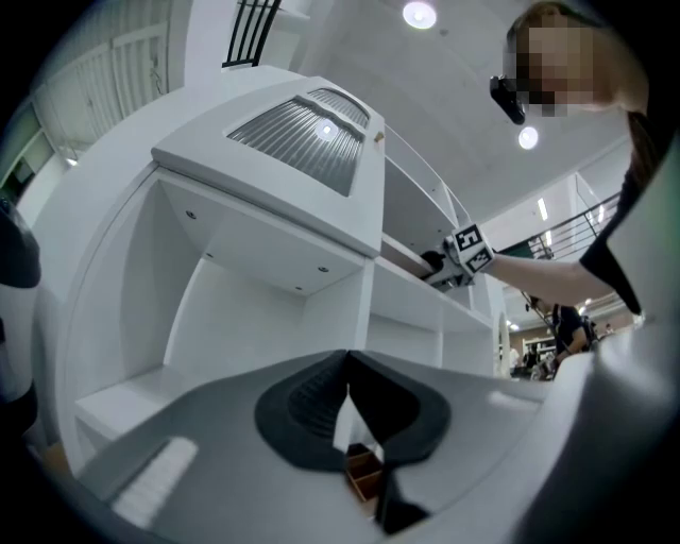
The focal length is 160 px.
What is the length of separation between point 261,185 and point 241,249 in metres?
0.111

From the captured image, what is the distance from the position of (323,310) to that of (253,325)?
17.3 cm

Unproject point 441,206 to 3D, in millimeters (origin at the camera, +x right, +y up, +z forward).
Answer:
(427, 284, 612)

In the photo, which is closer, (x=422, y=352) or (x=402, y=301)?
(x=402, y=301)

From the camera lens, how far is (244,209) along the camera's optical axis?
0.140 meters

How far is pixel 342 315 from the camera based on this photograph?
0.200 meters

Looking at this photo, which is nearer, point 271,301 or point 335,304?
point 335,304

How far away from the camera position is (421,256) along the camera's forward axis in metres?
0.387

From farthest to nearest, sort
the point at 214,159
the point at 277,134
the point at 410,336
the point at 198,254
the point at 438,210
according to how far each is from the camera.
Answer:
1. the point at 410,336
2. the point at 438,210
3. the point at 198,254
4. the point at 277,134
5. the point at 214,159

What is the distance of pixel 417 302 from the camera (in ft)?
1.113

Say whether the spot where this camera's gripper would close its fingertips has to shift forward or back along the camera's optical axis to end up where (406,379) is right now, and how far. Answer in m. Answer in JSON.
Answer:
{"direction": "back", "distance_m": 0.046}

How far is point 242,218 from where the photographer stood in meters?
0.147

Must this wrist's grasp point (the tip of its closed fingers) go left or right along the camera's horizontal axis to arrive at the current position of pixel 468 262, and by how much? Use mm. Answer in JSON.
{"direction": "right", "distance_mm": 233}

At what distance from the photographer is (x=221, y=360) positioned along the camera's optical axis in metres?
0.250

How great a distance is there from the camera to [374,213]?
221 mm

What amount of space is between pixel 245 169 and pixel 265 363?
1.144 feet

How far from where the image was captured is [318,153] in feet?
0.678

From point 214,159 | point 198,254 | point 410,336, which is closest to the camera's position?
point 214,159

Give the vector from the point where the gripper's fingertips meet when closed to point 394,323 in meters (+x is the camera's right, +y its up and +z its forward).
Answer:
(0.176, -0.137, 0.441)

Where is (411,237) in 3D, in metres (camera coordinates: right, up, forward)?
(0.271, 0.136, 0.607)

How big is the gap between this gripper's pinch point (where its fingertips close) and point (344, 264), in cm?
11.0

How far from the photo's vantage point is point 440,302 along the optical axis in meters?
0.317

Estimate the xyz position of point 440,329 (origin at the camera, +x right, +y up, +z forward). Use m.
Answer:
(0.422, -0.258, 0.618)

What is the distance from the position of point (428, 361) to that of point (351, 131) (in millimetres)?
849

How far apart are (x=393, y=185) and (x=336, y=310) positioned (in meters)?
0.401

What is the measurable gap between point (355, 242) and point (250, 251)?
0.493ft

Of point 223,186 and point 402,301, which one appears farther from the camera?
point 402,301
